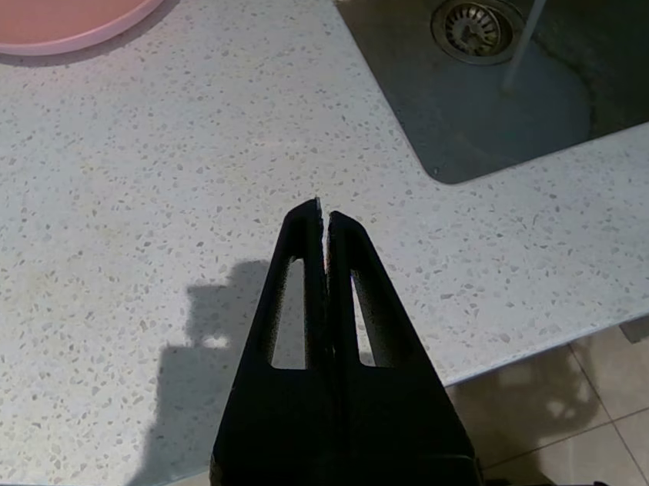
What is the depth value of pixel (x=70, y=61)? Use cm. 32.4 cm
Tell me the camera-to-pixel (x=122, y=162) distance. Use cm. 29.7 cm
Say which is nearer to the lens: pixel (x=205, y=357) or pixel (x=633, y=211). pixel (x=205, y=357)
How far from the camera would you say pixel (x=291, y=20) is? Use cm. 35.0 cm
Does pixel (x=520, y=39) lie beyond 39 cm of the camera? yes
